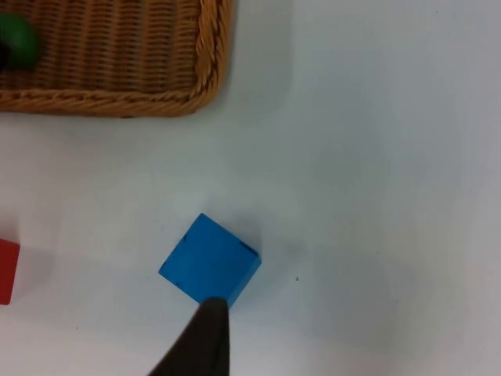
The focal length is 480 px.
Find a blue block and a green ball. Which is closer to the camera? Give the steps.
Blue block: pixel (211, 264), depth ≈ 32.4 cm
Green ball: pixel (18, 34), depth ≈ 38.6 cm
Depths: 32.4 < 38.6
Answer: blue block
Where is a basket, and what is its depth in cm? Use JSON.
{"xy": [120, 58], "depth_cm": 40.1}
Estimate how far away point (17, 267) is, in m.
0.38
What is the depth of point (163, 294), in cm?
36.3
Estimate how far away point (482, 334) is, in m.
0.34
